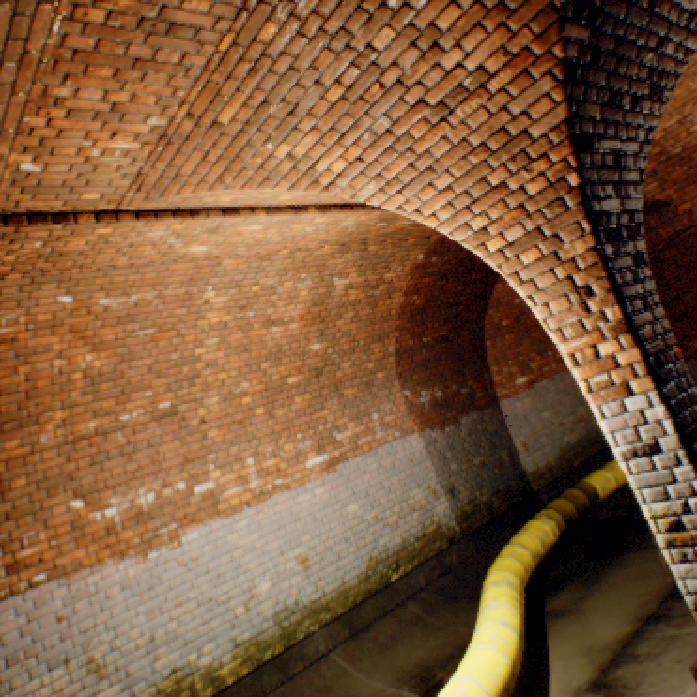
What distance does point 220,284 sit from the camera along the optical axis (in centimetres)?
653

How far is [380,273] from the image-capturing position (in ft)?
27.4

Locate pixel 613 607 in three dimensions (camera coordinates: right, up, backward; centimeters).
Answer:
(282, -274, -679)

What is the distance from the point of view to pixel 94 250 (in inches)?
188

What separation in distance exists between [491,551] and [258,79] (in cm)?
766

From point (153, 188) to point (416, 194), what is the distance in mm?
1925

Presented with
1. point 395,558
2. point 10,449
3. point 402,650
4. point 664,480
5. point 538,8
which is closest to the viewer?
point 538,8

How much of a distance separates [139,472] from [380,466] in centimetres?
346

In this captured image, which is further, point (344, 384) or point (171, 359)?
point (344, 384)

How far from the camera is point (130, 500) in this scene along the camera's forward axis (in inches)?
254

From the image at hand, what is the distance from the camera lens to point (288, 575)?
7.34 metres

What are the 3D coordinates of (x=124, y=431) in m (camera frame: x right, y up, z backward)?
(-2.41, -0.86, -6.47)

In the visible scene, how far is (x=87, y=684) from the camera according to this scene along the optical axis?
227 inches

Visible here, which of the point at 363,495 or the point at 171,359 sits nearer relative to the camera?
the point at 171,359

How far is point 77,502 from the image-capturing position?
6111 mm

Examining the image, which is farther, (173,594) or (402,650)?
(402,650)

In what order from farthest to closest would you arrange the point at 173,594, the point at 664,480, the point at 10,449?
the point at 173,594
the point at 10,449
the point at 664,480

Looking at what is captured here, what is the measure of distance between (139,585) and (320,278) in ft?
13.0

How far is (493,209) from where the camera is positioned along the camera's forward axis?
392 centimetres

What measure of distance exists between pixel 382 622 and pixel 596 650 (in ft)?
8.39

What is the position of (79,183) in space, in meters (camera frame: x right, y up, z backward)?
(-1.83, 1.14, -3.95)

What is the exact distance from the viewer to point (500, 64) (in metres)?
3.24

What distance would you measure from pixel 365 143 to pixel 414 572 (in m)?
6.26
